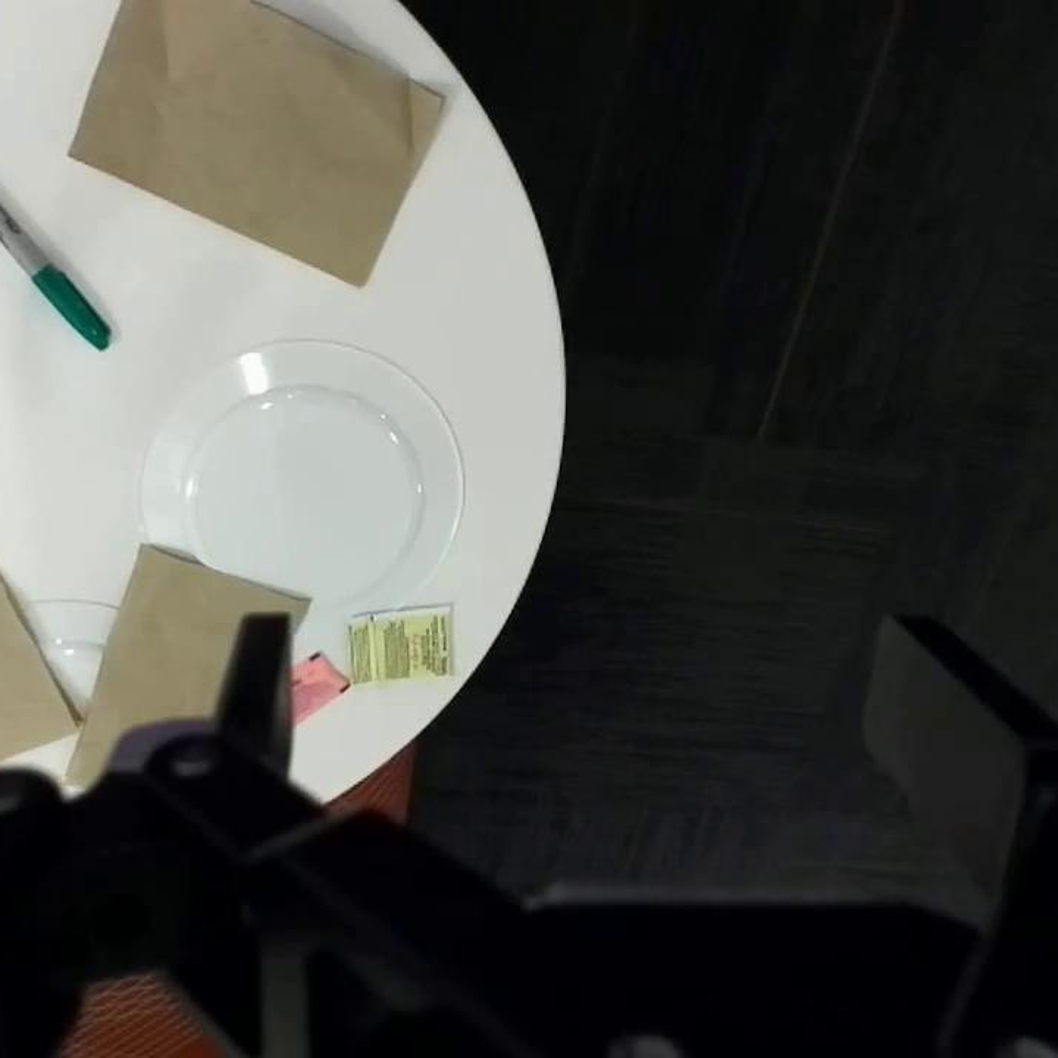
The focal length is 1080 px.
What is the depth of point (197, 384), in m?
0.597
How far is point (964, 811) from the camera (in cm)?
13.5
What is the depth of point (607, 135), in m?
1.335
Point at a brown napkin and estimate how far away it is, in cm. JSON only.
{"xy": [272, 130], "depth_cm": 54.3}
